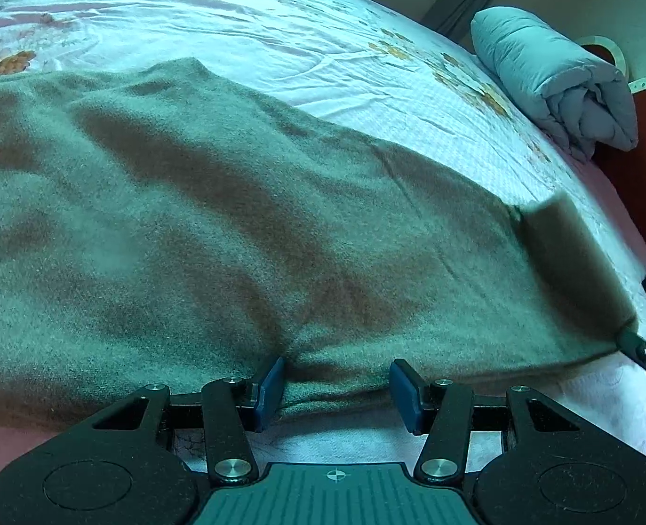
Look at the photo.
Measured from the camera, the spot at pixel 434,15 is 135 cm away.
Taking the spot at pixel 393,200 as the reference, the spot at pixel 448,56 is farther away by 58 cm.
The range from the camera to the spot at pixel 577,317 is 24 cm.
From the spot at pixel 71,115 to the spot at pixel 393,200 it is 21 cm.
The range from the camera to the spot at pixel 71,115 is 15 cm.
